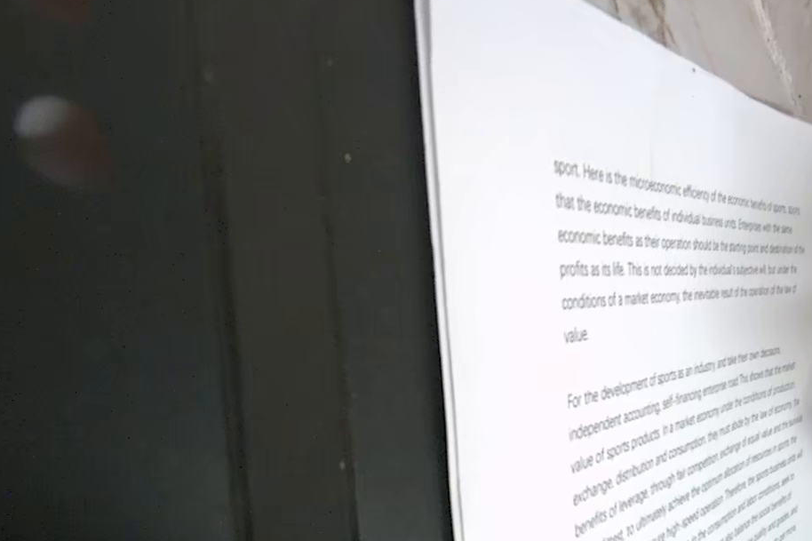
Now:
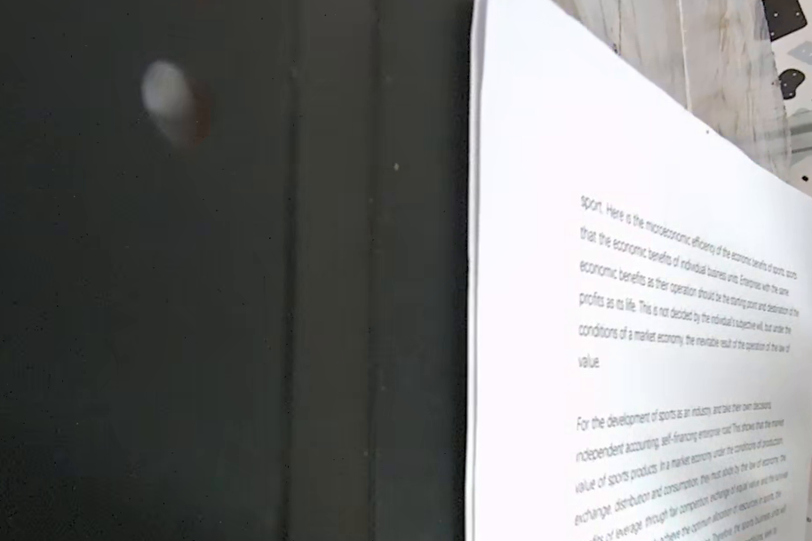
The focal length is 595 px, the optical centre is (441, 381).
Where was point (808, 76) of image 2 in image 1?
out of view
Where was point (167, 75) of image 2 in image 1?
moved
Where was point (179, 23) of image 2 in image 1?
moved
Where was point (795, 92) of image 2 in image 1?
out of view
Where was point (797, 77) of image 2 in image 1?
out of view
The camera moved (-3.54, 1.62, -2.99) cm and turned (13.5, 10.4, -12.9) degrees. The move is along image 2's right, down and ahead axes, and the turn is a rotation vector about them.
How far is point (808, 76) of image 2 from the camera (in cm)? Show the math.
In image 1: out of view, so can't triangulate
Estimated depth ≈ 53.2 cm
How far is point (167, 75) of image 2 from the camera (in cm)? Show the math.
In image 1: it moved, so can't triangulate
Estimated depth ≈ 6.2 cm
